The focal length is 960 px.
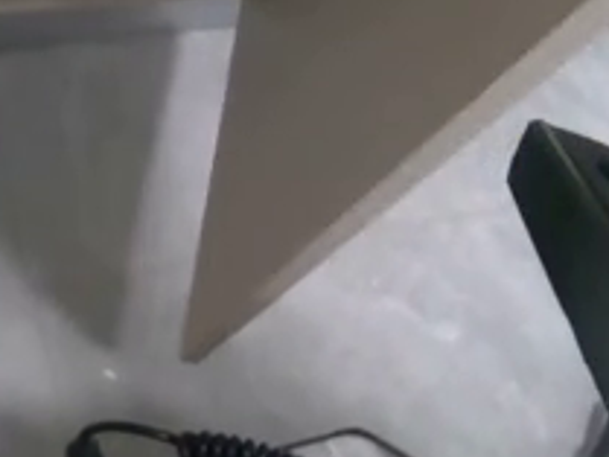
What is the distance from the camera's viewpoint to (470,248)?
1.122 m

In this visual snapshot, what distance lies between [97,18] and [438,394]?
1.721 ft

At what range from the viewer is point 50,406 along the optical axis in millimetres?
853

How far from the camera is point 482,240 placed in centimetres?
113.4

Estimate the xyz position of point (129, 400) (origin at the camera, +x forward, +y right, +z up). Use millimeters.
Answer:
(887, -162, -161)

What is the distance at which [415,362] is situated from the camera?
1040 millimetres

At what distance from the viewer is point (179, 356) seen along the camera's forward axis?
0.922m

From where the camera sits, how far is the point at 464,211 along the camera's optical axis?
3.738 ft

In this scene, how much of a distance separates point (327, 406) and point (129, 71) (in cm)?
40.1

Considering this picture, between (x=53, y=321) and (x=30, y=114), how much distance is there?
0.710ft

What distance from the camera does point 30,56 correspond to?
961 mm

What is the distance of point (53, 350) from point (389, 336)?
35.6 centimetres

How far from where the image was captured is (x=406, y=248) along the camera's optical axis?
1.087m

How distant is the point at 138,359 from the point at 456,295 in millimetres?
371

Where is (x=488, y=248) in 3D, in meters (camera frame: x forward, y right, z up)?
(1.133, 0.198, -0.022)

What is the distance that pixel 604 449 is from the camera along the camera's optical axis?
1.088 m

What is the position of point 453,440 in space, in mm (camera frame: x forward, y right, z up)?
(1025, 145, -214)
